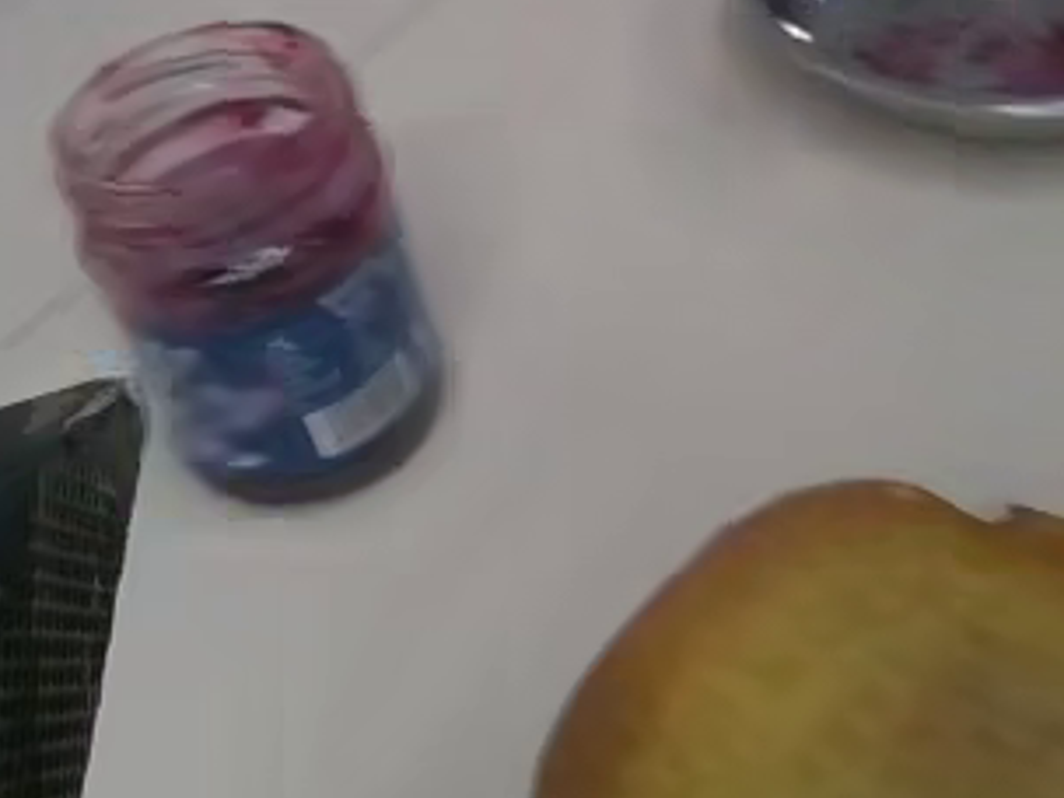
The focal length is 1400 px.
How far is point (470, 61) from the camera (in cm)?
38.5
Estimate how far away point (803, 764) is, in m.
0.196
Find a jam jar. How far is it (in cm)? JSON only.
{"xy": [222, 180], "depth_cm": 22.7}
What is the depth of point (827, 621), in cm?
21.4
